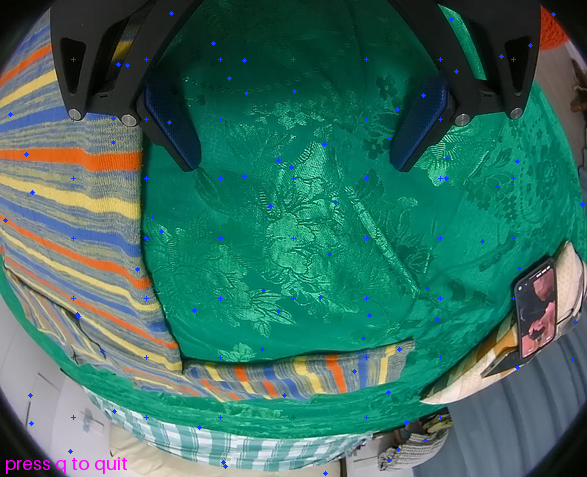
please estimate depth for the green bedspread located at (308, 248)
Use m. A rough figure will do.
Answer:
approximately 0.11 meters
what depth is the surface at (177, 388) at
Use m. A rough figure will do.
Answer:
approximately 0.24 meters
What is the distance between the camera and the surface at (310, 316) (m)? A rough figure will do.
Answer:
approximately 0.14 meters
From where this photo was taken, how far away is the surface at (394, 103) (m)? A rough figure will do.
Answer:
approximately 0.08 meters
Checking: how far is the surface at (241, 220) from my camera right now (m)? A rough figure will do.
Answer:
approximately 0.10 meters
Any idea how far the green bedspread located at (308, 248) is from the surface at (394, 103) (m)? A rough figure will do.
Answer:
approximately 0.08 meters
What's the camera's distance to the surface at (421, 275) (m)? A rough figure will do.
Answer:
approximately 0.13 meters
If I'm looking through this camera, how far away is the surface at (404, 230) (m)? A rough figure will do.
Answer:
approximately 0.11 meters
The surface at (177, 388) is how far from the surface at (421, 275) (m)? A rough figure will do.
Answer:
approximately 0.35 meters
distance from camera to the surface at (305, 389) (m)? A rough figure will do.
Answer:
approximately 0.21 meters
